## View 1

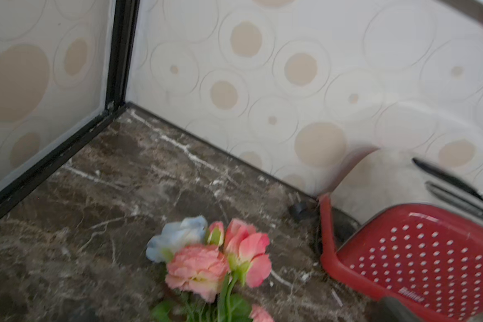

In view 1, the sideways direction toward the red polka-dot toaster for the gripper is right.
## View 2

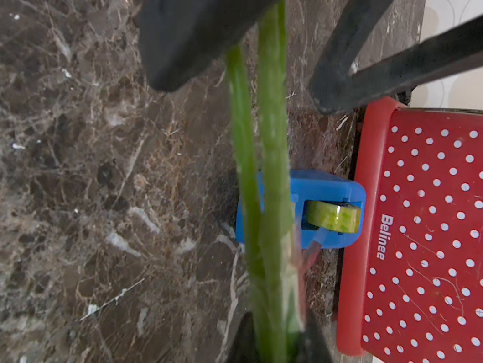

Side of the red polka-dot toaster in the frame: right.
